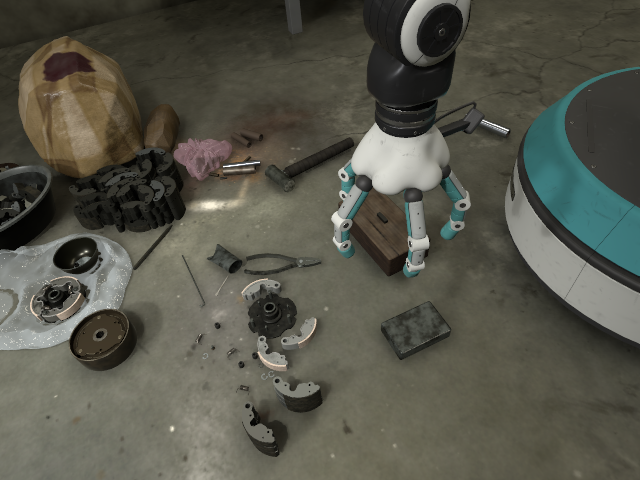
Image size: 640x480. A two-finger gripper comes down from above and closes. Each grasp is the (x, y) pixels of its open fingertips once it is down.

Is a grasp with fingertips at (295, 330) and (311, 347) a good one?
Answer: Yes

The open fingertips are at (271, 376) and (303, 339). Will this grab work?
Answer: No

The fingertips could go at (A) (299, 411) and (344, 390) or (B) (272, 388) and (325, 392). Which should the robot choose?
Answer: B

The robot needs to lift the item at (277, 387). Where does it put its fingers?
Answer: [[290, 418], [302, 378]]

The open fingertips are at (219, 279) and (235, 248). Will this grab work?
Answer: Yes

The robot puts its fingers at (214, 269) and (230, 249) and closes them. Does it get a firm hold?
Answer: Yes

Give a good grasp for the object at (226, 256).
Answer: [[212, 268], [232, 251]]

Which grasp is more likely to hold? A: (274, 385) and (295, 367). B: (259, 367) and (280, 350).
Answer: B

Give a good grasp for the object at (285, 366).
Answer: [[259, 368], [279, 349]]

